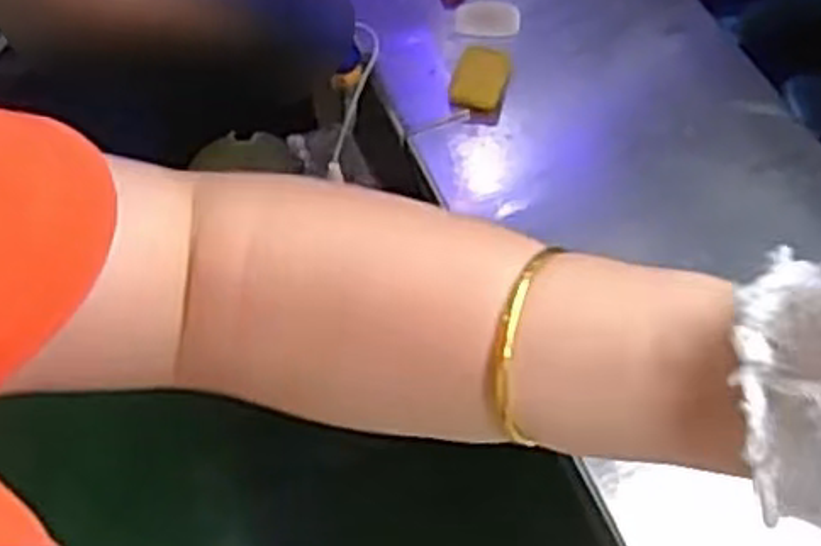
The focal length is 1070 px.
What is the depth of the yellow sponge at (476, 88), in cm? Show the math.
Edge pixels: (491, 47), (470, 117)
Actual size: about 5.0 cm
Apparent size = sqrt((491 - 470)^2 + (117 - 47)^2) = 73 px
Distance = focal length * actual size / apparent size = 1070 * 5.0 / 73 = 73.3 cm
